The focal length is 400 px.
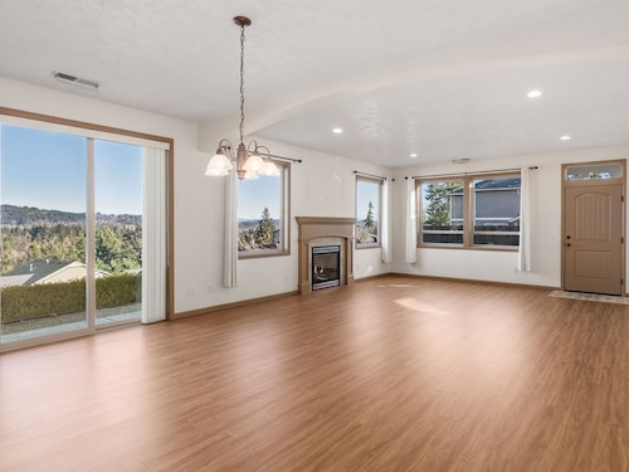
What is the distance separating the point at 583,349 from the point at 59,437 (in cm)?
455

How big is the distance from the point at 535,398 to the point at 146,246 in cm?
474

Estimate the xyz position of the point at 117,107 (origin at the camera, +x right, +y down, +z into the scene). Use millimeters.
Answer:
(-2410, -1588, 5042)

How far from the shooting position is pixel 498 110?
475 centimetres

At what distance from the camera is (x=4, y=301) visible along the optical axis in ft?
14.4

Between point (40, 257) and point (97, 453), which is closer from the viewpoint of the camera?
point (97, 453)

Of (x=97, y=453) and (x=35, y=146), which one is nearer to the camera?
(x=97, y=453)

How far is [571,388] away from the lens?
9.91 ft

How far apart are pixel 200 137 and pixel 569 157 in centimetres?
668

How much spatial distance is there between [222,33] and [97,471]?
2.96 meters

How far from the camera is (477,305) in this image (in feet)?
20.5

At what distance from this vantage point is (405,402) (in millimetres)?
2895

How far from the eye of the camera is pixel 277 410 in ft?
9.27

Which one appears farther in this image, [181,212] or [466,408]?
[181,212]

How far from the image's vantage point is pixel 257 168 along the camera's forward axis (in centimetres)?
309

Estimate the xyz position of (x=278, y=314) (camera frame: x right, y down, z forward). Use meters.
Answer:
(-0.51, 1.14, 5.90)

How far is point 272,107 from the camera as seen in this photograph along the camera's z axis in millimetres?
4670

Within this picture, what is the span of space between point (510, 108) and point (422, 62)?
202 cm

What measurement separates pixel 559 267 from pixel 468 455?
21.5 ft

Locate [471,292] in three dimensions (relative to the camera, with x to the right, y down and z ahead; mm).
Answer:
(3012, 1081, 7416)

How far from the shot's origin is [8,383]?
11.5ft

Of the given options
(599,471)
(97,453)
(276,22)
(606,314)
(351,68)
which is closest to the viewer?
(599,471)

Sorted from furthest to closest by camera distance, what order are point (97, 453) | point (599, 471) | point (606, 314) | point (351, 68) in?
1. point (606, 314)
2. point (351, 68)
3. point (97, 453)
4. point (599, 471)
